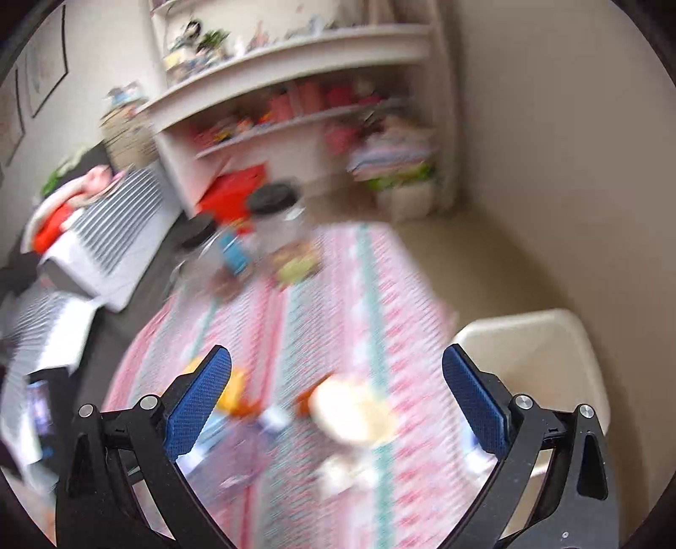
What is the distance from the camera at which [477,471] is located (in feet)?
0.626

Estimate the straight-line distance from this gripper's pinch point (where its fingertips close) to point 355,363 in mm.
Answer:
218

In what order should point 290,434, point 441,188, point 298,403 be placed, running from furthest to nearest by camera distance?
point 441,188 > point 298,403 > point 290,434

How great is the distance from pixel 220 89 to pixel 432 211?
895 mm

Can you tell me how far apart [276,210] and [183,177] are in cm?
72.6

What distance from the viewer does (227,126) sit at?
2.963 ft

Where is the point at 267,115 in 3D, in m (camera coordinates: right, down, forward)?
(-0.301, -0.672, 0.915)

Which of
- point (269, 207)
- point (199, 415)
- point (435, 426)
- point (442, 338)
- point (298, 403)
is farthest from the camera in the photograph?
point (269, 207)

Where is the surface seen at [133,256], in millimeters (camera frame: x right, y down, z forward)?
(-744, -68, 724)

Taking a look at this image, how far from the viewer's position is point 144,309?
76.3cm

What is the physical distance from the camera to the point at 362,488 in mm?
211

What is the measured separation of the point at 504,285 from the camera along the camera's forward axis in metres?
0.660

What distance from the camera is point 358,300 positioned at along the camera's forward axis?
40.5 centimetres

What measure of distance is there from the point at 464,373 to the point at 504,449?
37 mm

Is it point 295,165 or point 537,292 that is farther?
point 295,165

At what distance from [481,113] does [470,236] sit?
0.448m

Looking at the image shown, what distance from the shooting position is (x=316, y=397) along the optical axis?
0.228 m

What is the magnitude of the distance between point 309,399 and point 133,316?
79.8 cm

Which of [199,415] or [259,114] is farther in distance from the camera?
[259,114]

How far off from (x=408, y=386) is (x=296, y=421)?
14.6cm

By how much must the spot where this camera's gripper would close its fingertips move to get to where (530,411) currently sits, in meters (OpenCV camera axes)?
(0.057, 0.005, -0.074)

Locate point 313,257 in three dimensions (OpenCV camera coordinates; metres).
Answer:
(-0.045, -0.033, 0.460)

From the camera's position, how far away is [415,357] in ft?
1.041

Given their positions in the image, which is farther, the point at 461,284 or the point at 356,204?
the point at 356,204

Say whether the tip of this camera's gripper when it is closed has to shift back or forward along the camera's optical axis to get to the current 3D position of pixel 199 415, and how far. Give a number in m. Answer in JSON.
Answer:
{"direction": "back", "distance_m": 0.055}

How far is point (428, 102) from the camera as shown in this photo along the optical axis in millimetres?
756

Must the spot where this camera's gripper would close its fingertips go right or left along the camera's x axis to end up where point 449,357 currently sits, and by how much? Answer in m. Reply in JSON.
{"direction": "right", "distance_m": 0.045}
